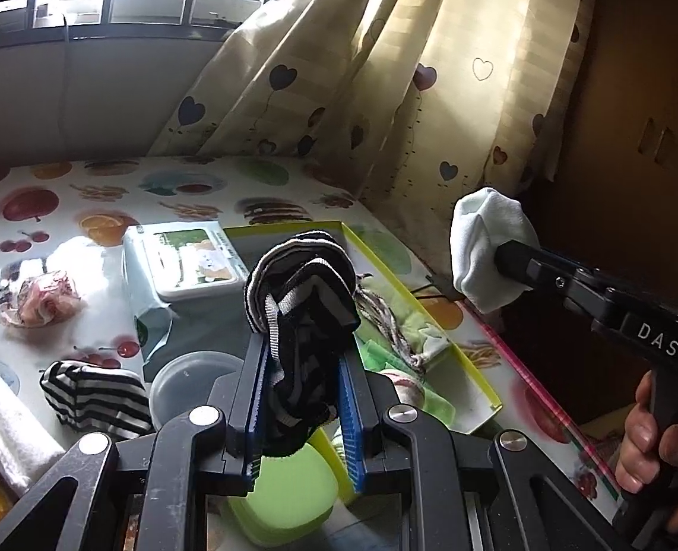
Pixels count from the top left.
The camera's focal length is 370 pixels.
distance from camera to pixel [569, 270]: 152 mm
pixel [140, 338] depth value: 232 mm
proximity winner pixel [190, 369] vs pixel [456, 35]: pixel [190, 369]
